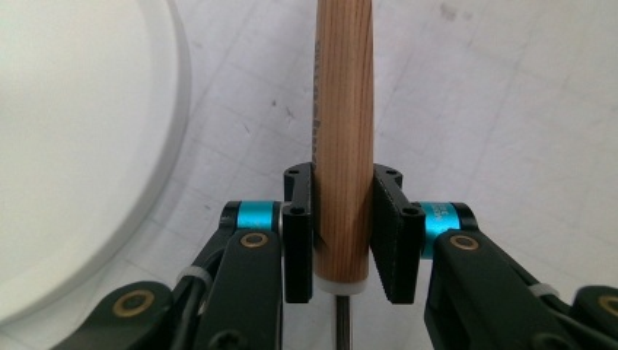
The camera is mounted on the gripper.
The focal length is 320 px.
The camera is separated from the point at (x=112, y=306) by 5.1 cm.
Measured point to point, the point at (x=413, y=325) and the point at (x=112, y=306) are 11.6 cm apart.
Of the point at (x=413, y=325) and the point at (x=410, y=280), the one sitting further away is the point at (x=413, y=325).
Along the camera's viewing axis, the point at (x=556, y=207) is 13.9 cm out.
The photo places the point at (x=404, y=226) at a depth of 6.6 cm.
Of the pair the point at (x=392, y=282) and the point at (x=577, y=67), the one farther out is the point at (x=577, y=67).
Going straight from the point at (x=556, y=207) to the point at (x=410, y=280) covers 11.1 cm.
The actual distance between the point at (x=392, y=282) and the point at (x=577, y=67) is close to 15.4 cm.
